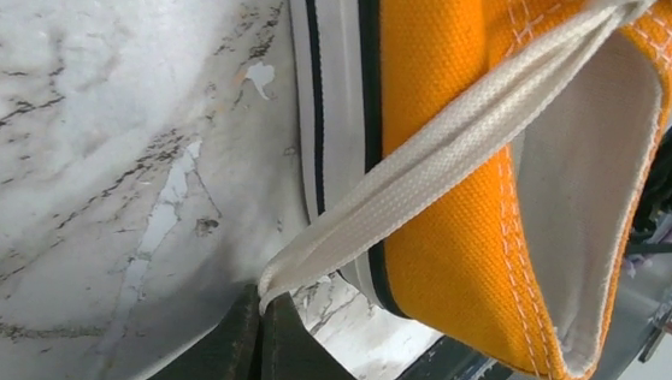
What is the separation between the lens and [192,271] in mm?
129

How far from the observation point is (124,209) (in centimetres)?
10.9

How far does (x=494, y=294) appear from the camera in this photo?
11.5cm

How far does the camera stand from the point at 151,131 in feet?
0.348

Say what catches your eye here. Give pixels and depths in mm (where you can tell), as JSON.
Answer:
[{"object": "shoe", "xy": [451, 31], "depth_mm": 95}, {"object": "white lace", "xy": [476, 116]}]

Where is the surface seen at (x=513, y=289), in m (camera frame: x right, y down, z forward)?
(0.038, 0.022, 0.116)

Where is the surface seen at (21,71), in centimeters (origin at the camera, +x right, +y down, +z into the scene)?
(-5.3, -2.0, 8.4)

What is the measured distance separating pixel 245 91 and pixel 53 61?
4.2 cm

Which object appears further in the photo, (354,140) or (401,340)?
(401,340)

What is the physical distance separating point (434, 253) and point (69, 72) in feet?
0.265

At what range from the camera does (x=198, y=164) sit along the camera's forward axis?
117 mm

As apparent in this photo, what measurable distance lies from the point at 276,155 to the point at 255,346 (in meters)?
0.052

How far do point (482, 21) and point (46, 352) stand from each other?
0.113 metres

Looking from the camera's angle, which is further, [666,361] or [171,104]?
[666,361]

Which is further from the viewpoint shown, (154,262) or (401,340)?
(401,340)

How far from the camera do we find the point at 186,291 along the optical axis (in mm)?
131

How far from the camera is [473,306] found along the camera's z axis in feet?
0.389

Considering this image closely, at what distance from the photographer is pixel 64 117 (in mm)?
92
